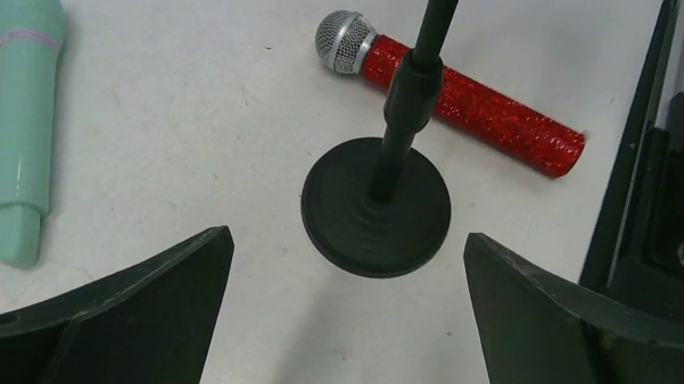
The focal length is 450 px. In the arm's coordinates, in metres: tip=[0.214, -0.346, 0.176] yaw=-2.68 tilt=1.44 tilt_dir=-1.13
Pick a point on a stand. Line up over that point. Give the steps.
Stand: pixel (377, 207)
Spot straight below the gripper: (319, 344)
Offset right in the picture ≈ 0.034 m
Offset up in the picture ≈ 0.090 m
Picture right, in the arm's axes = (cos(yaw), sin(yaw)) = (cos(-2.68), sin(-2.68)) = (-0.895, -0.445)
Picture up, in the arm's axes = (-sin(yaw), cos(yaw)) = (0.445, -0.895)
Move = offset right × picture right + offset up × picture up = 0.034 × (-0.895, -0.445) + 0.090 × (0.445, -0.895) = (0.010, -0.096) m
Target = tip + move = (0.214, -0.346) + (0.010, -0.096) = (0.224, -0.442) m
Distance to move = √(0.010² + (-0.096)²) = 0.097 m
Lined up before moving (within 0.02 m)? 0.097 ≥ 0.02, so no
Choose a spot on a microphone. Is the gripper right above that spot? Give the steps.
Microphone: pixel (30, 8)
Spot straight below the gripper: (319, 344)
Offset right in the picture ≈ -0.234 m
Offset up in the picture ≈ 0.223 m
Picture right, in the arm's axes = (cos(yaw), sin(yaw)) = (cos(-2.68), sin(-2.68)) = (-0.895, -0.445)
Picture up, in the arm's axes = (-sin(yaw), cos(yaw)) = (0.445, -0.895)
Move = offset right × picture right + offset up × picture up = -0.234 × (-0.895, -0.445) + 0.223 × (0.445, -0.895) = (0.309, -0.095) m
Target = tip + move = (0.214, -0.346) + (0.309, -0.095) = (0.523, -0.441) m
Distance to move = √(0.309² + (-0.095)²) = 0.323 m
Lined up (within 0.02 m)? 0.323 ≥ 0.02, so no
